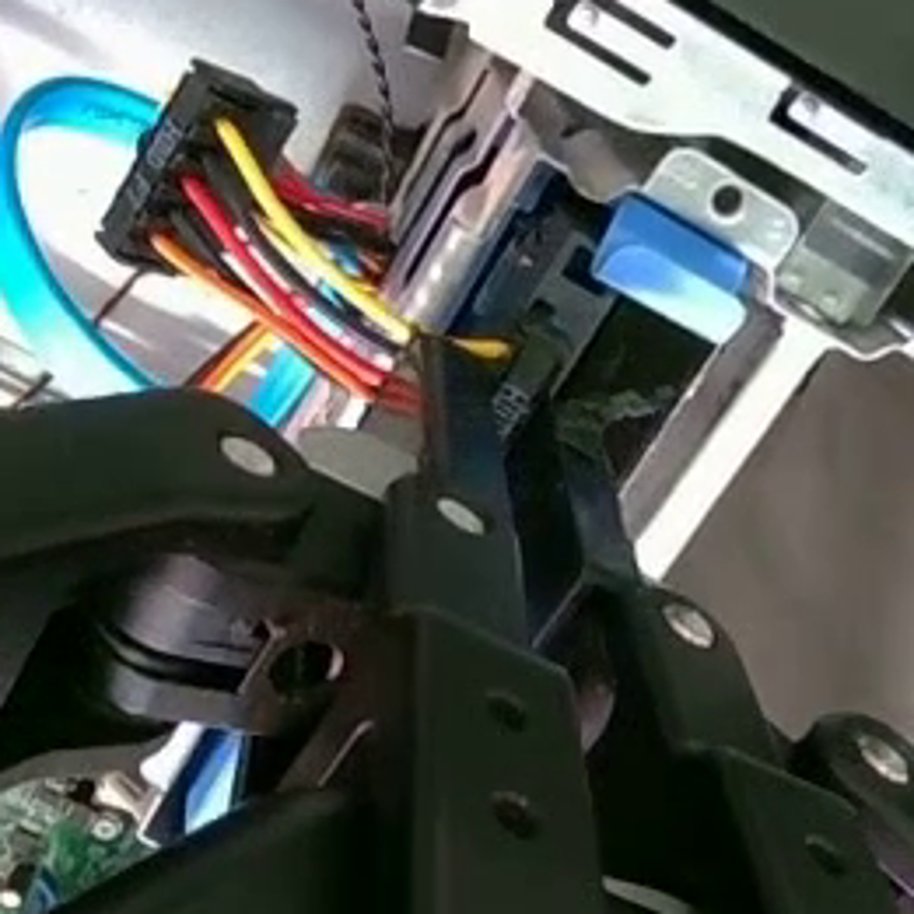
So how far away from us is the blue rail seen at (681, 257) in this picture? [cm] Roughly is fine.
15cm
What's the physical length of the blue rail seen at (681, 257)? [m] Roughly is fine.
0.02m
